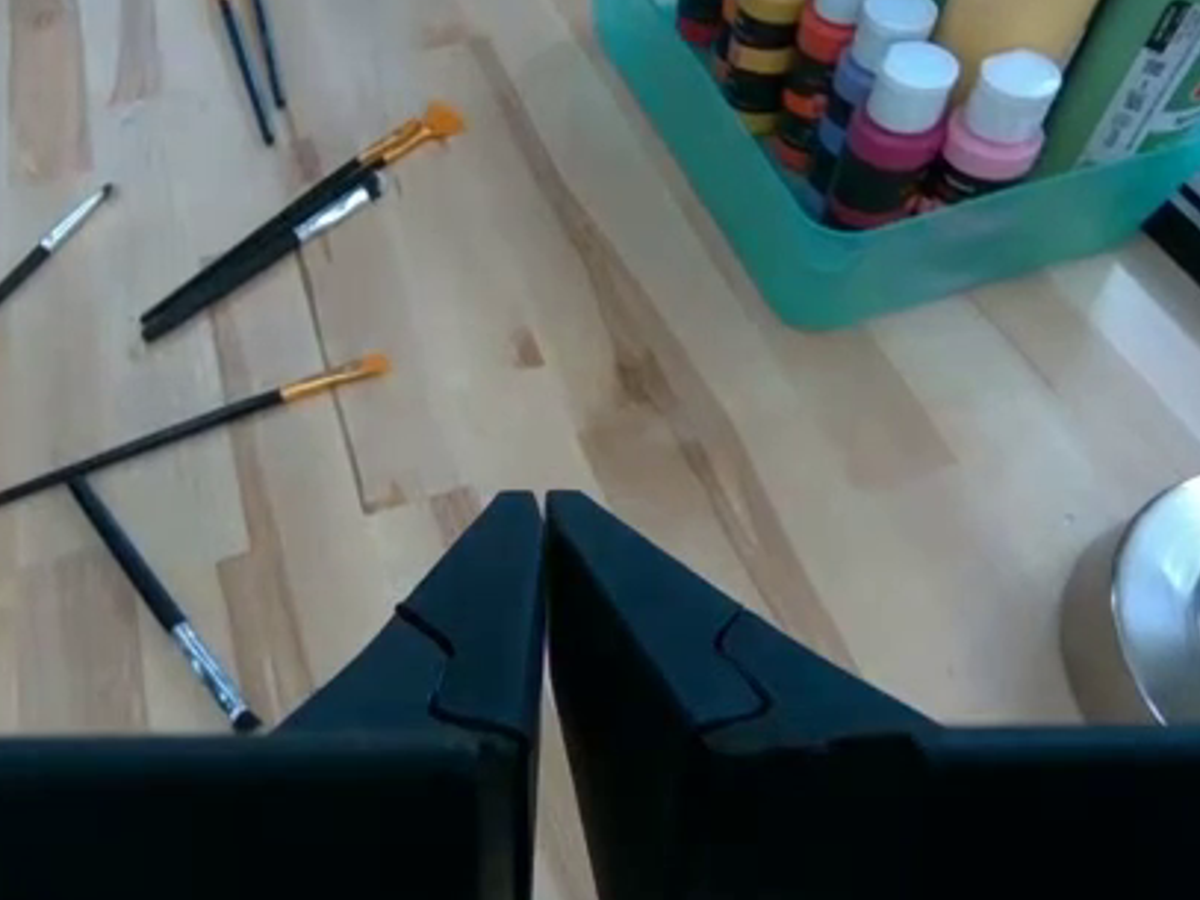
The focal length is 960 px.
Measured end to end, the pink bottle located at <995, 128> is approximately 2 in.
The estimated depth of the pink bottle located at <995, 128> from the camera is 13 in.
